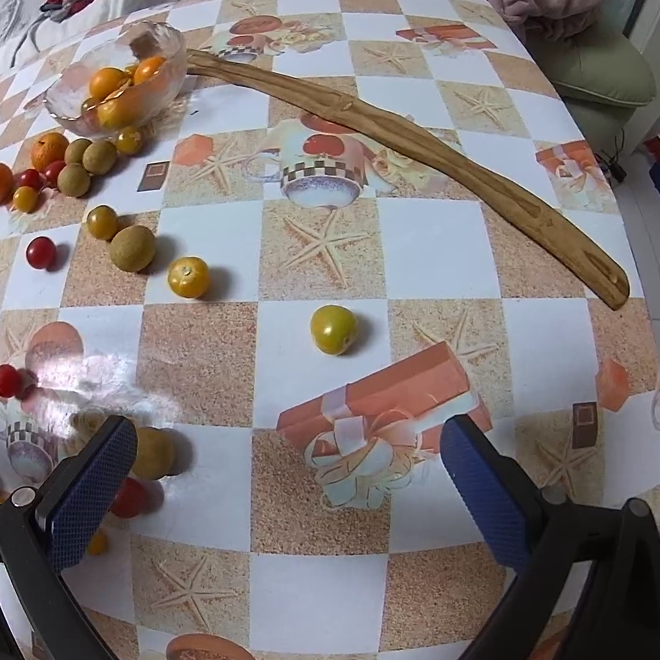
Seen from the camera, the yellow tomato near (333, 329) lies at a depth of 16.0 cm.
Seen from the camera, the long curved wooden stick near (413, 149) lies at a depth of 19.7 cm.
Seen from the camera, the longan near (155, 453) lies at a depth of 15.1 cm.
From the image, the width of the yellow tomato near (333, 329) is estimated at 2.2 cm.
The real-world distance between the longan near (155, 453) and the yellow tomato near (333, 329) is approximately 10.0 cm.
